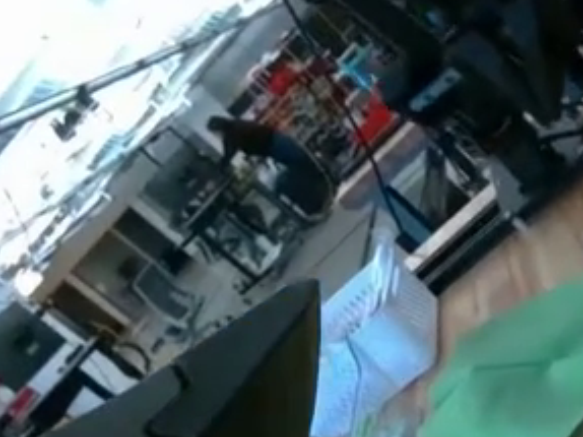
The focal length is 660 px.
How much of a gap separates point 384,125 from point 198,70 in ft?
12.214

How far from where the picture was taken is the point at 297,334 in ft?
0.276

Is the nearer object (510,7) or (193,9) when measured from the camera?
(510,7)

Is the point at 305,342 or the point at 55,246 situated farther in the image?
the point at 55,246

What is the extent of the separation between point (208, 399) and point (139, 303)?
18.018 ft

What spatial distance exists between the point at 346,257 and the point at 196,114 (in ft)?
6.108

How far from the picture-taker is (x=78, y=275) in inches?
207.16

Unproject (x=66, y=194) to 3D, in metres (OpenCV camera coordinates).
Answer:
(-1.645, -0.187, 5.280)

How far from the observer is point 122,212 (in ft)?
17.729

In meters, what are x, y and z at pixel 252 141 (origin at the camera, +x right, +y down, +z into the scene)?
(-0.287, -0.627, 5.456)

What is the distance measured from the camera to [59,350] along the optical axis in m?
4.098

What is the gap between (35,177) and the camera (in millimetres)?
5244

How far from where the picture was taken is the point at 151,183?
17.835ft

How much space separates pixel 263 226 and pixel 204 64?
4.552 feet

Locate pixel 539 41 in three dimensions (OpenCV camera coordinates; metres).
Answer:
(0.148, -0.106, 0.373)

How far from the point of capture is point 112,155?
536.6 cm

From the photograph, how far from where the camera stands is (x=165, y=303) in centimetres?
545.0

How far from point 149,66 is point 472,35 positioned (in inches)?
204.43

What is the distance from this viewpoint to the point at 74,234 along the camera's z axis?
5.279 m

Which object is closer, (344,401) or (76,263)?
(344,401)

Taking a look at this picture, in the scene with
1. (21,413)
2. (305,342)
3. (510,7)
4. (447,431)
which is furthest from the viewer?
(21,413)

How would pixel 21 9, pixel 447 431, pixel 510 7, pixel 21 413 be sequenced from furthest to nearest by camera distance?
1. pixel 21 9
2. pixel 21 413
3. pixel 447 431
4. pixel 510 7

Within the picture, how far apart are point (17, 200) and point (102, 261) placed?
0.737m
